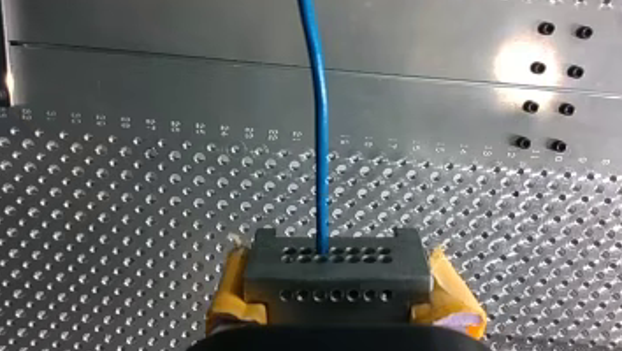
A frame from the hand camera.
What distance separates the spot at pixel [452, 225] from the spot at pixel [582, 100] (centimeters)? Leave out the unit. 14.6
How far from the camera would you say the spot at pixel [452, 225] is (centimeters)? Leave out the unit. 46.0
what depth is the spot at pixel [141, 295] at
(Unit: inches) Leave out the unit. 19.1
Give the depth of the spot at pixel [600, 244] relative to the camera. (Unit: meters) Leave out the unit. 0.461
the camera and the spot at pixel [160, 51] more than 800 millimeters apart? no
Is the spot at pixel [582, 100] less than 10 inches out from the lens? no
